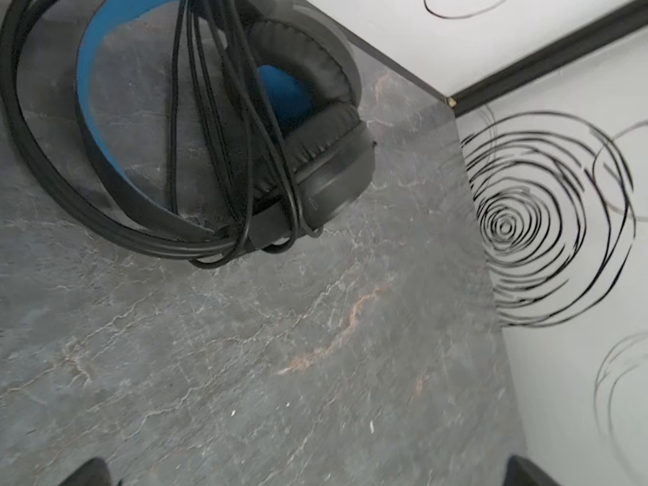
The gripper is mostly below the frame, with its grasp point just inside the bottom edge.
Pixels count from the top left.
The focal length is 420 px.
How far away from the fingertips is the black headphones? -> ~23.2 cm
